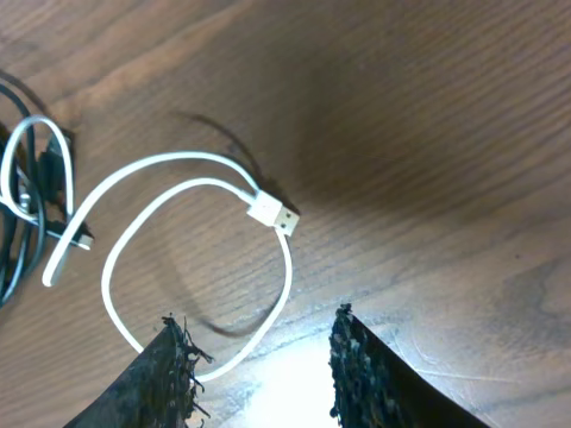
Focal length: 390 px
Prompt: Estimate the camera's range to the point at 45,284. (in centimetres)
Response: roughly 22.4 cm

Prompt: From this vantage point, how far off is the point at 195,102? (in centimetres)
Response: roughly 21.3 cm

Prompt: Could you estimate how much farther the point at 82,282 is from the camera than the point at 562,158? (in centimetres)
Response: roughly 3.6 cm

Prompt: What's the depth to the point at 507,220? (in centimetres)
Response: roughly 18.9 cm

Prompt: What's the range from the camera to the point at 213,308? (in centimetres)
Response: roughly 20.9 cm

Prompt: What is the direct line distance between the point at 45,284 and the point at 195,102? (in centimetres)
Response: roughly 14.5 cm

Prompt: What is the Euclidean distance between the point at 507,220 and the point at 562,158? (in centimetres)
Response: roughly 3.6 cm

Prompt: how far away is the point at 317,182 from the point at 82,282
(in centimetres)
Response: roughly 15.1 cm

